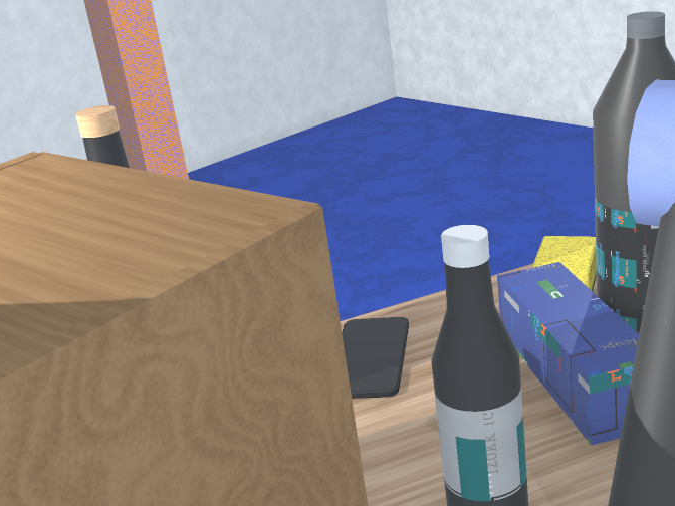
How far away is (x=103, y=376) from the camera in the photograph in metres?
0.363

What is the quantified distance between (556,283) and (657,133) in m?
0.512

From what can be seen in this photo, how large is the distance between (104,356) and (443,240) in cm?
28.2

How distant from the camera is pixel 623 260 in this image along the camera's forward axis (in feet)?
2.628

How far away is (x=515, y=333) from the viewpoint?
883 mm

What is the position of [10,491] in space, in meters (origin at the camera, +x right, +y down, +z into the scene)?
(-0.118, 0.086, 0.341)

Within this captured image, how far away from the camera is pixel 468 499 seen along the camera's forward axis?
64.8 centimetres

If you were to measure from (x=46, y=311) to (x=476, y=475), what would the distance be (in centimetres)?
35.9

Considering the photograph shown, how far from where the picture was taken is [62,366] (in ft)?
1.143

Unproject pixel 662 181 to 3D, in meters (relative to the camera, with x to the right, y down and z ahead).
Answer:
(0.131, -0.029, 0.370)

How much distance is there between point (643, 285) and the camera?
80.1 centimetres

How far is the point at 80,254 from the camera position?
430 mm

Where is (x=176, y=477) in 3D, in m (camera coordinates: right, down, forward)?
(-0.069, 0.096, 0.402)

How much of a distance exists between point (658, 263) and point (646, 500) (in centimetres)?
9.5

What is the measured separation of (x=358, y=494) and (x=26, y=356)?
225mm

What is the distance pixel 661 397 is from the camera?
0.357m

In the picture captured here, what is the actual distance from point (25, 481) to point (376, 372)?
55.6 centimetres

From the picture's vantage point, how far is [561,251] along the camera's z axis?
995mm

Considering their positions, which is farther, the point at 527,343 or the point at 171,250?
the point at 527,343
